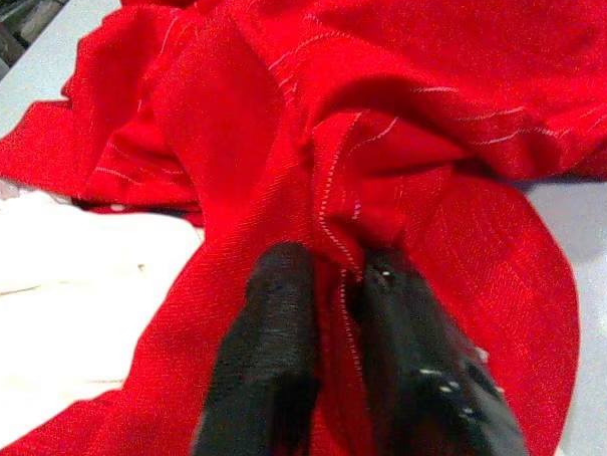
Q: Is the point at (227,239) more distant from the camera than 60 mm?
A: yes
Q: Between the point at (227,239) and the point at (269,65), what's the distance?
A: About 49 mm apart.
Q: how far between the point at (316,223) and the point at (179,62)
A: Roughly 104 mm.
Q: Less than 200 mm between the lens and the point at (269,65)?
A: yes
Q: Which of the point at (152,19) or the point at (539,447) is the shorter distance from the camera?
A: The nearer one is the point at (539,447).
